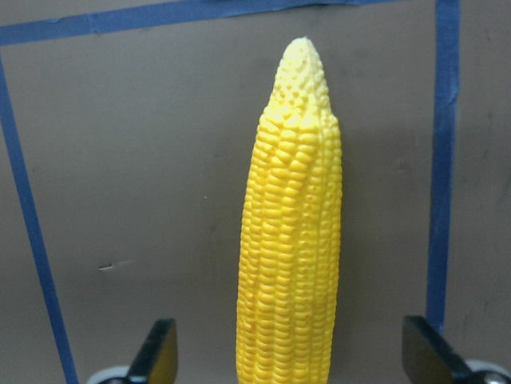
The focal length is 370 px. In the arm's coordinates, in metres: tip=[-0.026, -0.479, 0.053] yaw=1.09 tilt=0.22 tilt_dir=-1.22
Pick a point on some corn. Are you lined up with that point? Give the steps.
Corn: at (291, 241)
Spot straight below the gripper: (287, 317)
Offset right in the picture: about 0.002 m
Offset up in the picture: about 0.036 m
Picture right, in the arm's axes = (cos(yaw), sin(yaw)) = (cos(1.09), sin(1.09)) = (0.462, 0.887)
Picture up, in the arm's axes = (-sin(yaw), cos(yaw)) = (-0.887, 0.462)
Move = offset right * picture right + offset up * picture up = 0.002 * (0.462, 0.887) + 0.036 * (-0.887, 0.462) = (-0.031, 0.018) m
Target = tip + move = (-0.026, -0.479) + (-0.031, 0.018) = (-0.057, -0.461) m
Distance to move = sqrt((-0.031)^2 + 0.018^2) = 0.036 m
Lined up (within 0.02 m)? 0.036 >= 0.02, so no
